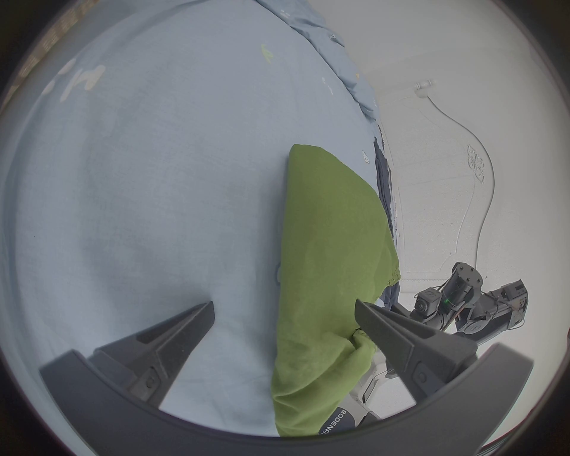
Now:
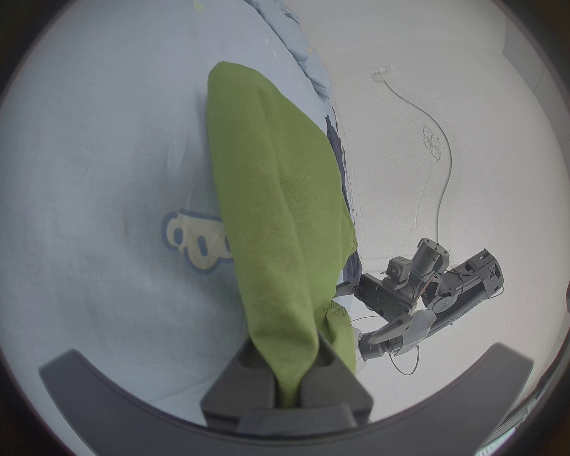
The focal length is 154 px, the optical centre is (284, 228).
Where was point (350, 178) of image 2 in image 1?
[395, 197]
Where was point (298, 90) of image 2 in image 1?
[351, 124]
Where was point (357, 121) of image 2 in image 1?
[402, 138]
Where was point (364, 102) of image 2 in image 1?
[409, 118]
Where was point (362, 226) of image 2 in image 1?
[404, 246]
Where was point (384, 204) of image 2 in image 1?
[427, 225]
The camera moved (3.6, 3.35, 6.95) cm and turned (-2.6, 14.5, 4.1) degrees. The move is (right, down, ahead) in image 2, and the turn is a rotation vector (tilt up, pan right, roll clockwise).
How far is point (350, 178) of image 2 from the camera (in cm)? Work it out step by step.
Match in image 1: (395, 197)
Lens distortion: too large to triangulate
Depth ≈ 84.5 cm
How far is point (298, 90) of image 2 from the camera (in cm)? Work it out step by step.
Match in image 1: (351, 124)
Lens distortion: too large to triangulate
Depth ≈ 30.9 cm
